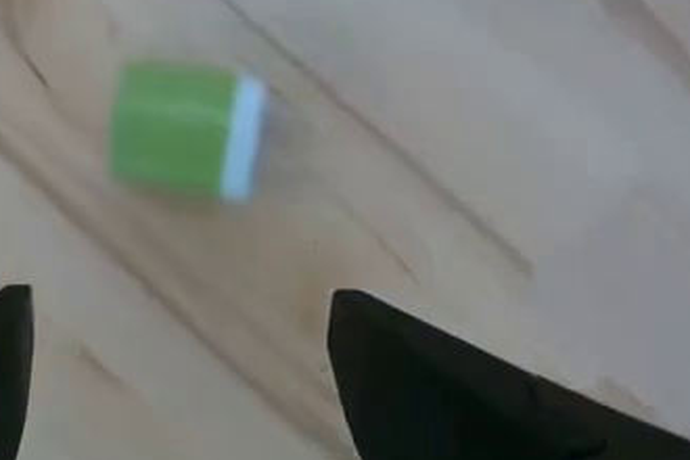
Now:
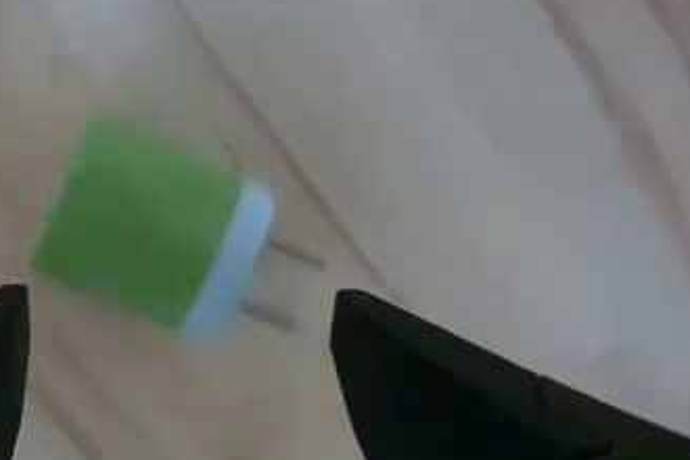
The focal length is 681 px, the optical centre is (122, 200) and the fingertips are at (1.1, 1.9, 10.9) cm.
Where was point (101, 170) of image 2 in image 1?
[135, 92]
